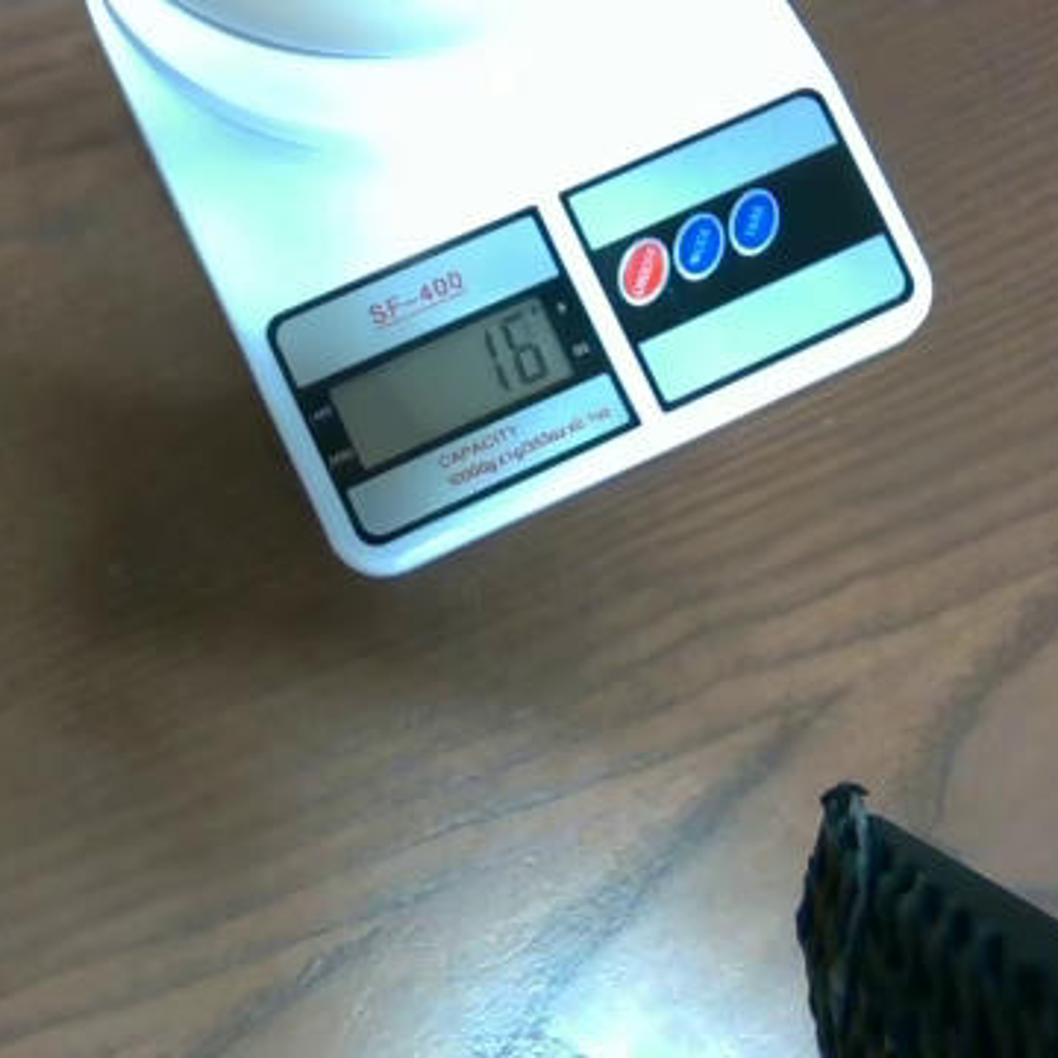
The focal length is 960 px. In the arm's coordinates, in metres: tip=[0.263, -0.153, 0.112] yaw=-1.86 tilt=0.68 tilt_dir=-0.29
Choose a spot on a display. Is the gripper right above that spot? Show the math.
Display: at (471, 371)
Spot straight below the gripper: (391, 801)
Offset right in the image ≈ 0.016 m
Offset up in the image ≈ 0.092 m
Image right, in the arm's axes = (cos(yaw), sin(yaw)) = (cos(-1.86), sin(-1.86)) = (-0.285, -0.958)
Image up, in the arm's axes = (-sin(yaw), cos(yaw)) = (0.958, -0.285)
Move = offset right × image right + offset up × image up = 0.016 × (-0.285, -0.958) + 0.092 × (0.958, -0.285) = (0.084, -0.042) m
New position = tip + move = (0.263, -0.153) + (0.084, -0.042) = (0.347, -0.195) m
Length of the move = √(0.084² + (-0.042)²) = 0.094 m
Lined up (within 0.02 m)? 0.094 ≥ 0.02, so no
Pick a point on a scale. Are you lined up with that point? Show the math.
Scale: at (545, 221)
Spot straight below the gripper: (391, 801)
Offset right in the image ≈ 0.033 m
Offset up in the image ≈ 0.128 m
Image right, in the arm's axes = (cos(yaw), sin(yaw)) = (cos(-1.86), sin(-1.86)) = (-0.285, -0.958)
Image up, in the arm's axes = (-sin(yaw), cos(yaw)) = (0.958, -0.285)
Move = offset right × image right + offset up × image up = 0.033 × (-0.285, -0.958) + 0.128 × (0.958, -0.285) = (0.113, -0.068) m
New position = tip + move = (0.263, -0.153) + (0.113, -0.068) = (0.376, -0.221) m
Length of the move = √(0.113² + (-0.068)²) = 0.132 m
Lined up (within 0.02 m)? 0.132 ≥ 0.02, so no
